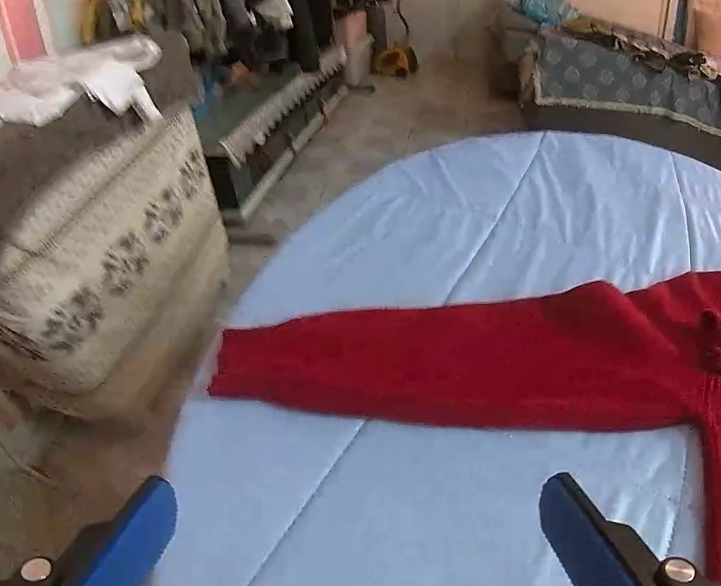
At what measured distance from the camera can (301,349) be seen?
344mm

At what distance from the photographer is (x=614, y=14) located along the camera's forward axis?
2.832m

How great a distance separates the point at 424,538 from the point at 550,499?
17.3cm

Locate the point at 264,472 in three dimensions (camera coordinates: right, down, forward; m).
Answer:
(-0.066, 0.121, 0.279)

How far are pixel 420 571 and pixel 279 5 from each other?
1.636 m

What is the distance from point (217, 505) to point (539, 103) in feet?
7.164

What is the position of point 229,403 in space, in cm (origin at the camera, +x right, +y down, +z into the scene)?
(-10.0, 8.3, 32.1)

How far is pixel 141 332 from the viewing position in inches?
40.74

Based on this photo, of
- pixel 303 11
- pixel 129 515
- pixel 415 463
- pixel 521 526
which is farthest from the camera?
pixel 303 11

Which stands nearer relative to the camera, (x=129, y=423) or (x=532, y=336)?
(x=532, y=336)

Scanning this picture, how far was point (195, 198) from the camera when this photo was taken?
1225mm

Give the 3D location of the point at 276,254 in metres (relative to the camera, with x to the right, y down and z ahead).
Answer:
(-0.085, -0.040, 0.445)

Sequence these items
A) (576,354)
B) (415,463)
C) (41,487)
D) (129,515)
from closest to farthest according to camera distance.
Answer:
(129,515)
(415,463)
(576,354)
(41,487)

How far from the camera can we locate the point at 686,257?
0.425 meters

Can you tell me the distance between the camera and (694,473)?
0.247 meters

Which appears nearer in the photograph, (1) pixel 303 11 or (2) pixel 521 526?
(2) pixel 521 526

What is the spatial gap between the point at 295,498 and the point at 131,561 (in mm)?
204

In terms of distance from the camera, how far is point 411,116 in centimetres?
262.9

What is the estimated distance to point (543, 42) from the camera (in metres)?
1.689

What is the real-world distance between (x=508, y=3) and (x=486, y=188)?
3253 millimetres

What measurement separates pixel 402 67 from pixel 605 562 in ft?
12.189

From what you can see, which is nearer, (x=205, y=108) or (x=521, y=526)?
(x=521, y=526)

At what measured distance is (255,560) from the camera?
9.24 inches
